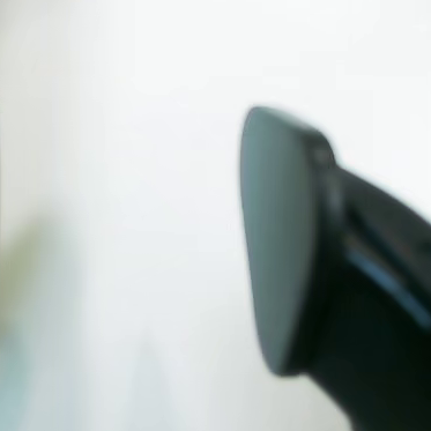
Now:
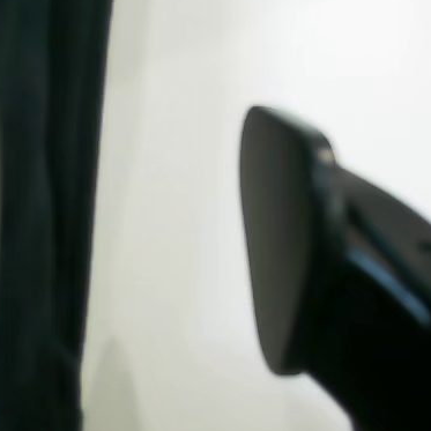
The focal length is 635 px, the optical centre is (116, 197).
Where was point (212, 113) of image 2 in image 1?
[33, 84]
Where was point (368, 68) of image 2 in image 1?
[183, 17]
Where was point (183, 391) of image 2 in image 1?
[31, 366]
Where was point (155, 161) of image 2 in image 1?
out of view
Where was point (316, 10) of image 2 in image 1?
out of view
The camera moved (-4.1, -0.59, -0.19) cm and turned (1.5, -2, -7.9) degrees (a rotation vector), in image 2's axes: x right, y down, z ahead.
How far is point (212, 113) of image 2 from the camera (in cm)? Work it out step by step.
In image 1: (33, 84)
Lens distortion: small
Corrected for the turn = (33, 84) rotated by (-1.5, 2, 7.9) degrees = (71, 93)
Disparity in x = 71 - 212 = -141 px
Pixels from centre = 71 - 116 = -45 px
Depth = (focal length · move right - pixels from centre · move ahead) / disparity = (635 · (-4.1) - (-45) · (-0.19)) / (-141) = (-2603.5 - 8.55) / (-141) = -2612.05 / (-141) = 18.5 cm
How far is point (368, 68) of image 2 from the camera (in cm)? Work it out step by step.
In image 1: (183, 17)
Lens distortion: small
Corrected for the turn = (183, 17) rotated by (-1.5, 2, 7.9) degrees = (228, 46)
Disparity in x = 228 - 368 = -140 px
Pixels from centre = 228 - 116 = 112 px
Depth = (focal length · move right - pixels from centre · move ahead) / disparity = (635 · (-4.1) - 112 · (-0.19)) / (-140) = (-2603.5 - (-21.28)) / (-140) = -2582.22 / (-140) = 18.4 cm
